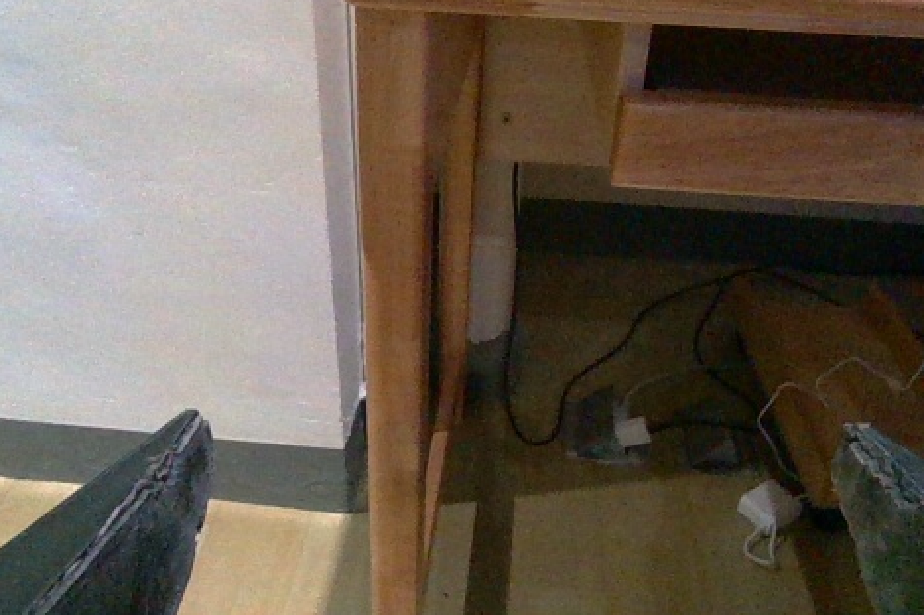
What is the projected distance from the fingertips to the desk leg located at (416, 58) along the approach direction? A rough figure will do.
About 32 cm.
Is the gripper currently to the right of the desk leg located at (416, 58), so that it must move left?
Yep
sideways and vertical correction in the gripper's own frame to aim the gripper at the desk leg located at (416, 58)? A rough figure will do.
Left: 3 cm, then down: 3 cm.
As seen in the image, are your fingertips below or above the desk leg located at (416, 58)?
Below.
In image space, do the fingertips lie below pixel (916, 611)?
Nope.
